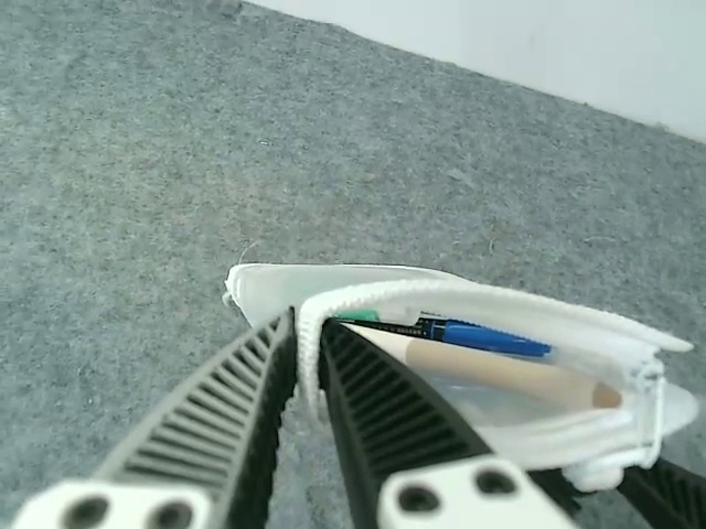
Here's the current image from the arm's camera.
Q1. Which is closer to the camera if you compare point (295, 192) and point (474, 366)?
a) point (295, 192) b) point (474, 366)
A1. b

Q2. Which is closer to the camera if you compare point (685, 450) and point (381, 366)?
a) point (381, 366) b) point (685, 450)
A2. a

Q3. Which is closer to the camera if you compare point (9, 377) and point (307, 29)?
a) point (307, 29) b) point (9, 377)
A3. b

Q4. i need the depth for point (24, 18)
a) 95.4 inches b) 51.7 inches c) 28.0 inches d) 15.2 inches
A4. d

